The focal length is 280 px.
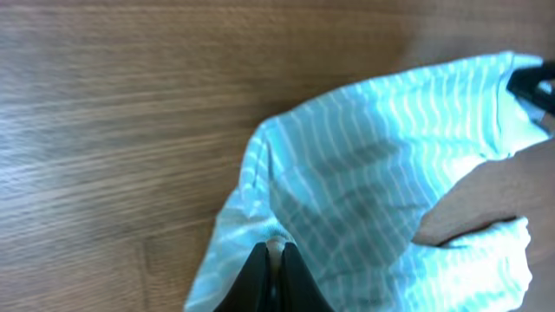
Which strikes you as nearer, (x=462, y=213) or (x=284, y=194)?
(x=284, y=194)

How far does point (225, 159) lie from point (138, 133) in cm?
4.5

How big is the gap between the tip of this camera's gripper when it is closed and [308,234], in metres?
0.082

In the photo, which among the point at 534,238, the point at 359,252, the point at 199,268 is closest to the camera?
the point at 199,268

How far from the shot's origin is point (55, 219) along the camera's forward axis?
12.7 centimetres

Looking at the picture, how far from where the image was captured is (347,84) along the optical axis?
0.178 meters

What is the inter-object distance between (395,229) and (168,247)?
14.7cm

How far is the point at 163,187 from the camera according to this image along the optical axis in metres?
0.143

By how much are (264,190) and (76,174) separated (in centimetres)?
9.1

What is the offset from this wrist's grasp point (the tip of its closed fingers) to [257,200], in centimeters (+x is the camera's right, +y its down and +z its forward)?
(-1.1, -1.0, 6.0)

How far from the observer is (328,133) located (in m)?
0.174

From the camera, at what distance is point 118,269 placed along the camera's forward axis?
0.138 metres

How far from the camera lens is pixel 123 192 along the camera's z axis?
0.448 ft

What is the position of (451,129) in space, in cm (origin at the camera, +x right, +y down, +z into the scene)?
(13.1, -2.1, 21.1)

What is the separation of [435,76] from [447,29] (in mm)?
39

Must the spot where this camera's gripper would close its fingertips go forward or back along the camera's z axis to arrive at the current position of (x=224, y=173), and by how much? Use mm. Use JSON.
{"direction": "forward", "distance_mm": 58}

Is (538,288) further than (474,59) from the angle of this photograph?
Yes

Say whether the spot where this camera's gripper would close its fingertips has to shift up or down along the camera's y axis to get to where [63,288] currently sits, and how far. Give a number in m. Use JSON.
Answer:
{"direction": "down", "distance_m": 0.028}

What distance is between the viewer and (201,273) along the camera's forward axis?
152 millimetres

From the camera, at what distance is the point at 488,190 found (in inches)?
9.23

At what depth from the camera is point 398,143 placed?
195 millimetres

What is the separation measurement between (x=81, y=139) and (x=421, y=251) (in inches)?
8.89

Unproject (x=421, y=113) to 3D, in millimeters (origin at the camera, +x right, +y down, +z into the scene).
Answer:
(102, -31, 201)

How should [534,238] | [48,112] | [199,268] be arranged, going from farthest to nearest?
[534,238] > [199,268] > [48,112]

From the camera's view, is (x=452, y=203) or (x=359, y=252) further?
(x=452, y=203)

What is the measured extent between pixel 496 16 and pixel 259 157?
22.7 cm

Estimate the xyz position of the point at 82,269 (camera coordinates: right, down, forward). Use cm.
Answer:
(-9.3, 5.3, 13.2)
